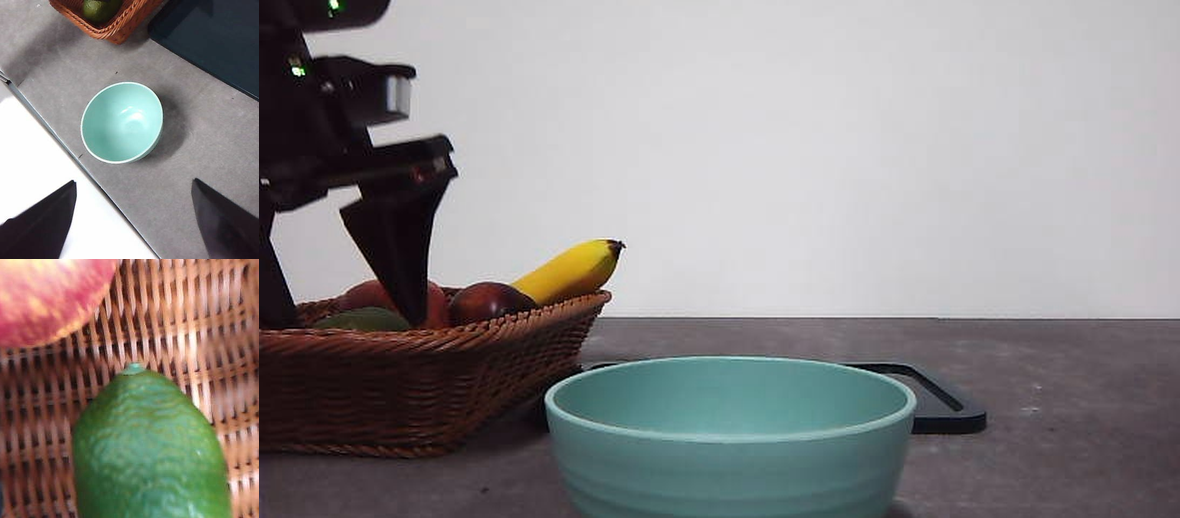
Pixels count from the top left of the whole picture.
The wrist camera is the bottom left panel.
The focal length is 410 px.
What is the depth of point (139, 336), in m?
0.18
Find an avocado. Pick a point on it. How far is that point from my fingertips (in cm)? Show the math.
Where the fingertips would meet: at (138, 489), depth ~ 12.3 cm
Avocado: at (151, 489), depth ~ 11.8 cm
Ahead = object depth - fingertip depth = 11.8 - 12.3 = -0.5 cm
Right of the fingertips ~ 0.4 cm
Down from the fingertips ~ -0.1 cm
Straight-line distance = sqrt(ahead**2 + right**2 + down**2) = sqrt((-0.5)**2 + 0.4**2 + (-0.1)**2) = 0.6 cm
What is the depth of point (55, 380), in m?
0.17
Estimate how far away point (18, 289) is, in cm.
10.9
